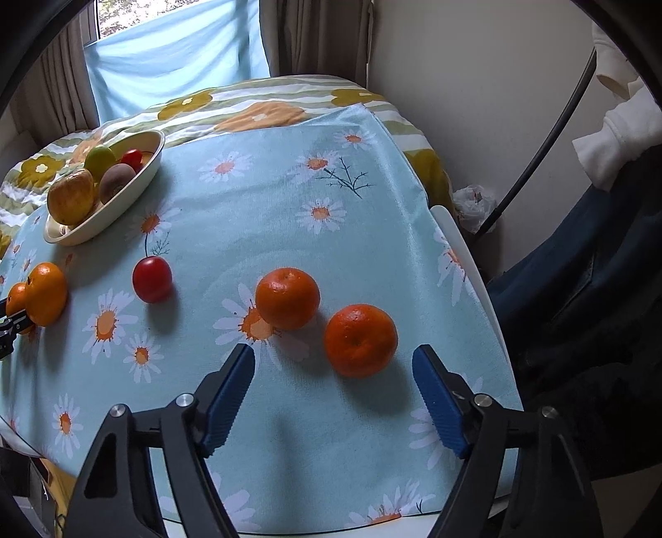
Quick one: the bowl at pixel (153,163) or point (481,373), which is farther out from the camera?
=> the bowl at pixel (153,163)
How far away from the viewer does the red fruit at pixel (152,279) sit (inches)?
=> about 5.4 inches
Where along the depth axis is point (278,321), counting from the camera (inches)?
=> about 5.3 inches
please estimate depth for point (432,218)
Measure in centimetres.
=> about 16.7 centimetres
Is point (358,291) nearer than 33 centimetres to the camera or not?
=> yes
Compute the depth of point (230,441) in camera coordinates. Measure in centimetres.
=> about 11.3 centimetres
